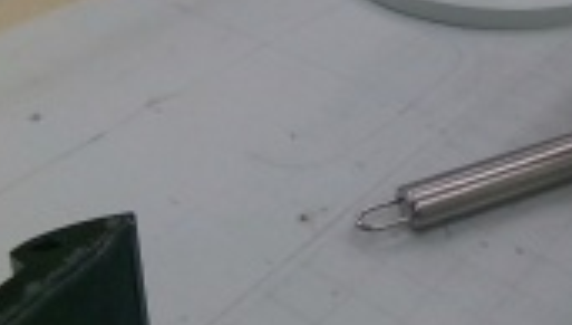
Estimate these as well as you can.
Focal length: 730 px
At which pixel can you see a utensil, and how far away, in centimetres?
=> (x=516, y=172), 30 cm
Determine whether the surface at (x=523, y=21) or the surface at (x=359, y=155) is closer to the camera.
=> The nearer one is the surface at (x=359, y=155).
